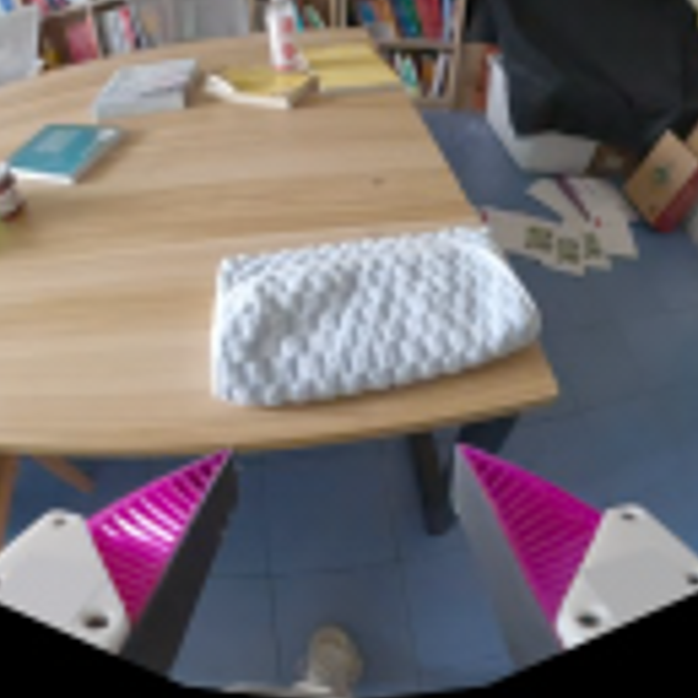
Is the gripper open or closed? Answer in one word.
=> Open
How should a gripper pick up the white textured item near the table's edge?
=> It looks soft, so close on it gently and lift it slowly.
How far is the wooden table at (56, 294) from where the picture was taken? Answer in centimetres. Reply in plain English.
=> Roughly 55.3 centimetres.
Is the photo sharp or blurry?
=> The photo is blurry, with little fine detail visible.
